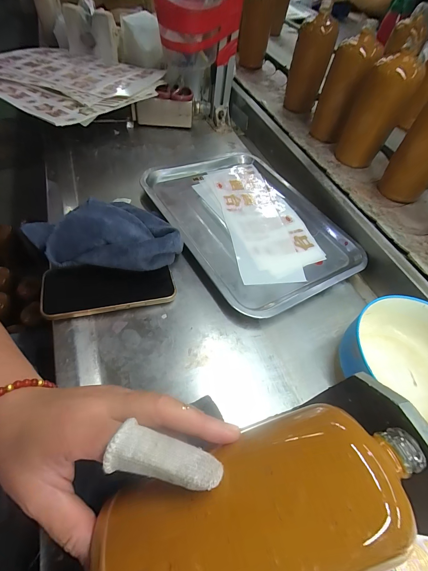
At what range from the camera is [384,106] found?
1.721 ft

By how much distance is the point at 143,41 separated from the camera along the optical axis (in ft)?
2.124

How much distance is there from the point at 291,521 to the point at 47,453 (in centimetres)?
13.5

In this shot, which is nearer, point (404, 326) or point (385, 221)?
point (404, 326)

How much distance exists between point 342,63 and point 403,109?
16.9 cm

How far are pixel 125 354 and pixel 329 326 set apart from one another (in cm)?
27.1

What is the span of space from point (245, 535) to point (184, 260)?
32.2cm

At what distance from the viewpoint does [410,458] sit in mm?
157

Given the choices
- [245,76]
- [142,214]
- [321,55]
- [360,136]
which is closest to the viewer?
[142,214]

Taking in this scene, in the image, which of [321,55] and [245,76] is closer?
[321,55]

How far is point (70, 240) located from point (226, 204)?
28.0 cm

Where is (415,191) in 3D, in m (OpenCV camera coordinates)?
(0.374, -0.173, 0.522)

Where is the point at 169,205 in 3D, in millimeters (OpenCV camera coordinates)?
(-76, -134, 463)

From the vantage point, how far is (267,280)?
1.307 feet

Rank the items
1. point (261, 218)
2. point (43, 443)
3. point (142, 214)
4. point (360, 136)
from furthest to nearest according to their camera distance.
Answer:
point (360, 136) > point (261, 218) > point (142, 214) > point (43, 443)

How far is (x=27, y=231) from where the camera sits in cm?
36.0

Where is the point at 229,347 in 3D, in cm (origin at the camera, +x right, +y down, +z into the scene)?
(1.8, 7.7, 32.7)

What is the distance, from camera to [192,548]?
0.123m

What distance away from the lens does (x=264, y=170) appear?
1.891 feet

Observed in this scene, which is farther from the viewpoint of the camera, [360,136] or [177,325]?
[360,136]

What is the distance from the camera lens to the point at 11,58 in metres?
0.561

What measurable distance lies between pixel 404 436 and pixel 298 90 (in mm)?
827

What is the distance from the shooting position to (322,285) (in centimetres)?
39.1
